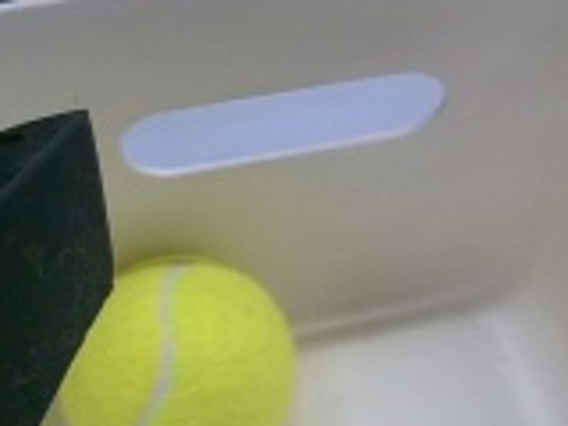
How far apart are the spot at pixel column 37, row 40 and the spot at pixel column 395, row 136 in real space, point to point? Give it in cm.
9.6 cm.
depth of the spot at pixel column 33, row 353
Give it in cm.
8.5 cm.
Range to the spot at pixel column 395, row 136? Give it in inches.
8.4 in.
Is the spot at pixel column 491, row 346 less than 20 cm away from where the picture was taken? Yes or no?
No.
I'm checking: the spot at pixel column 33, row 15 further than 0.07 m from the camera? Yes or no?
Yes.
